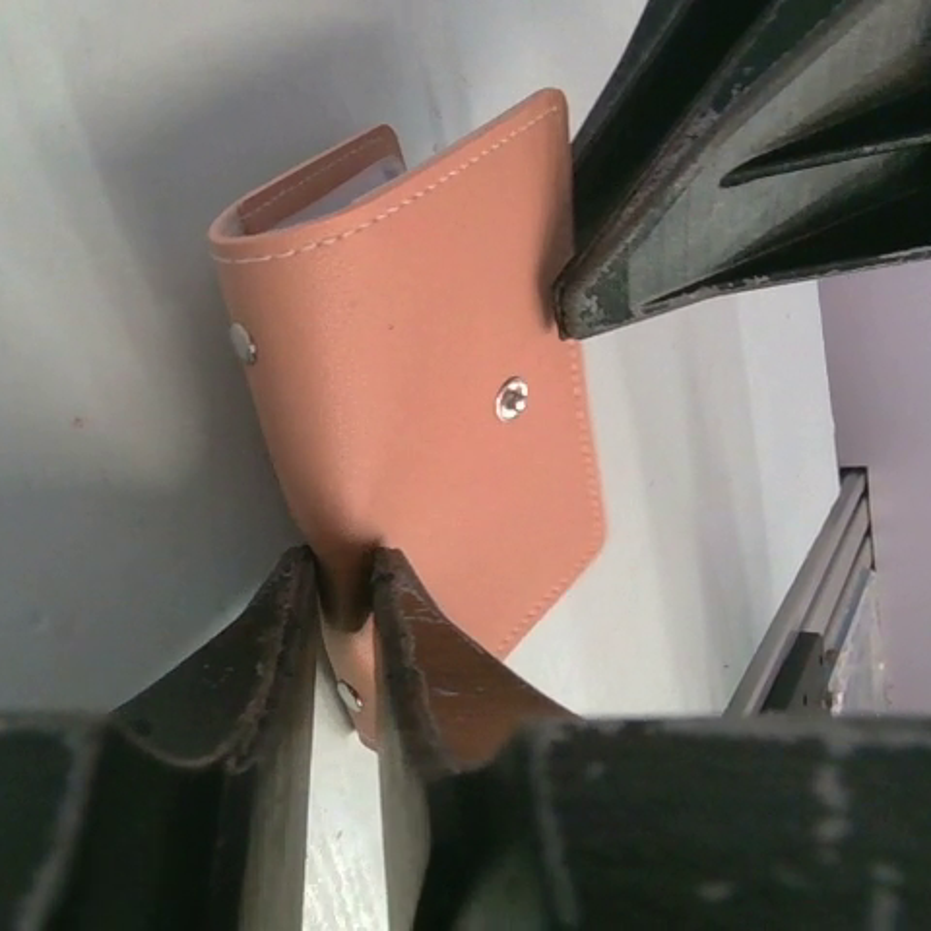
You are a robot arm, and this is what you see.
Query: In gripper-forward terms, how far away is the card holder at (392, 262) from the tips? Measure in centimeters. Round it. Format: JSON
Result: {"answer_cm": 2}
